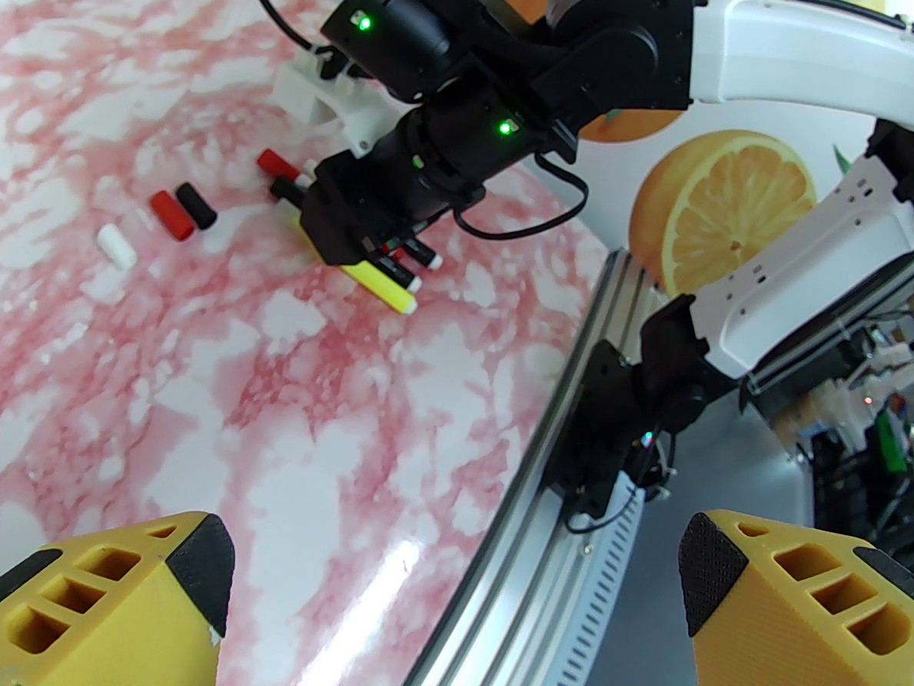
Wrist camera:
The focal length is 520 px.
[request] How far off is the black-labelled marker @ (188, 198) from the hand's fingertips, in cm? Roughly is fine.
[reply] 32 centimeters
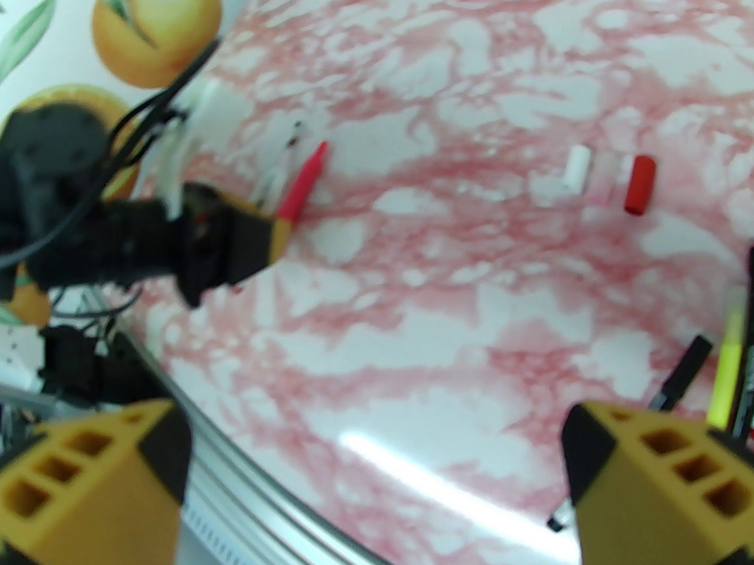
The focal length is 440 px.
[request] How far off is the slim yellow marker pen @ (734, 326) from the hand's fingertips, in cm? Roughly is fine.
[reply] 23 centimeters
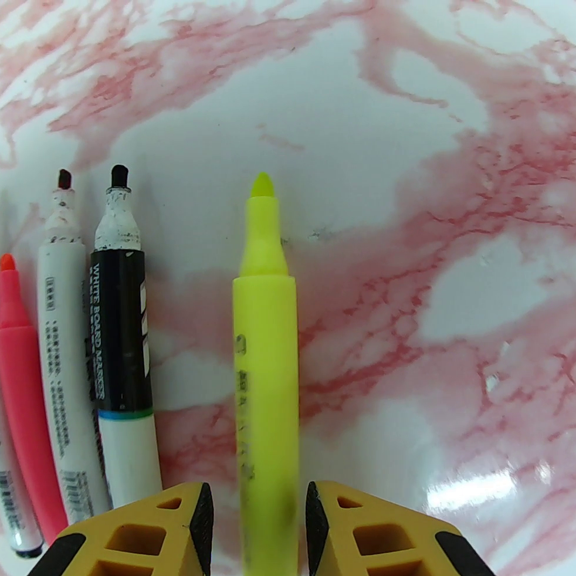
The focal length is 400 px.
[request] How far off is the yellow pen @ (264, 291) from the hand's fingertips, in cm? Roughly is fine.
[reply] 5 centimeters
